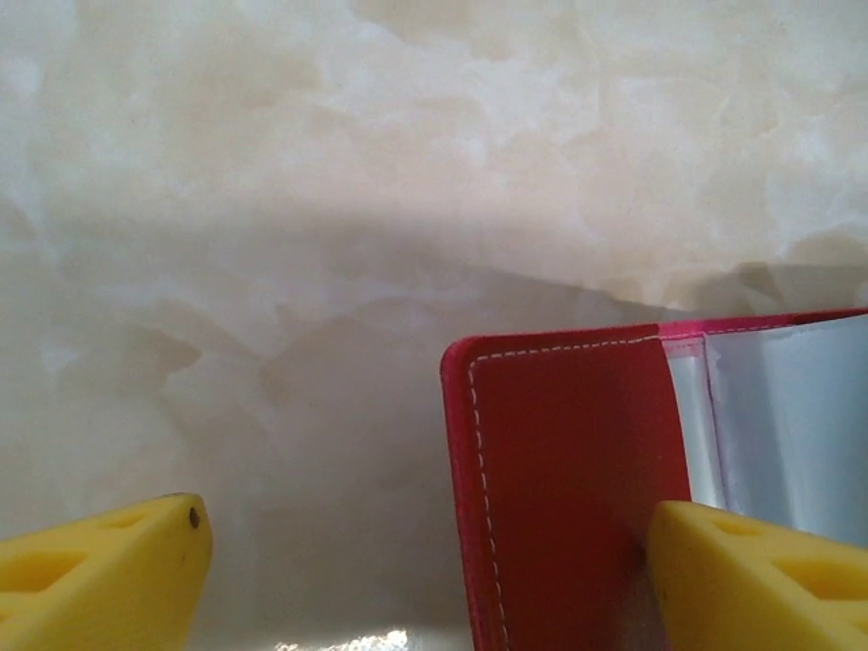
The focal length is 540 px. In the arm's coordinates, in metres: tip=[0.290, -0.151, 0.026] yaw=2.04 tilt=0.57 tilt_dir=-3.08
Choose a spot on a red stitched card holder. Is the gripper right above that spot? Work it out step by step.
Red stitched card holder: at (564, 419)
Going straight down, the gripper lands at: (429, 524)
Error right in the image ≈ 0.022 m
Error up in the image ≈ 0.019 m
Image right, in the arm's axes = (cos(yaw), sin(yaw)) = (cos(2.04), sin(2.04)) = (-0.452, 0.892)
Image up, in the arm's axes = (-sin(yaw), cos(yaw)) = (-0.892, -0.452)
Move = error right * image right + error up * image up = 0.022 * (-0.452, 0.892) + 0.019 * (-0.892, -0.452) = (-0.027, 0.011) m
Target = tip + move = (0.290, -0.151) + (-0.027, 0.011) = (0.263, -0.140) m
Distance to move = sqrt((-0.027)^2 + 0.011^2) = 0.029 m
Lined up (within 0.02 m)? 0.029 >= 0.02, so no
